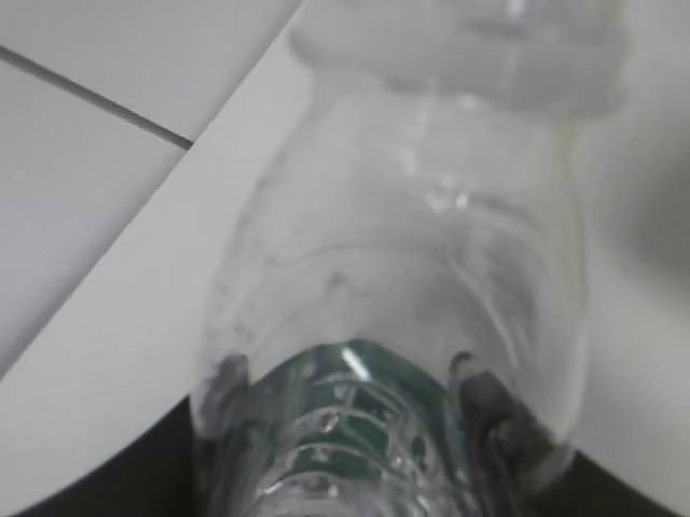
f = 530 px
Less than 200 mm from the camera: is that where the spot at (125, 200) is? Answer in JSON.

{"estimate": false}

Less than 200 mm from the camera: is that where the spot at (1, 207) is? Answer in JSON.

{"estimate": false}

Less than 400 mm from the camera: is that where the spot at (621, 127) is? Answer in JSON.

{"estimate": true}

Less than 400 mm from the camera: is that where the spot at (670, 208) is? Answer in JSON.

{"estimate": true}

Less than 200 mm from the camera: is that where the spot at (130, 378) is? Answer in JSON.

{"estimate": false}

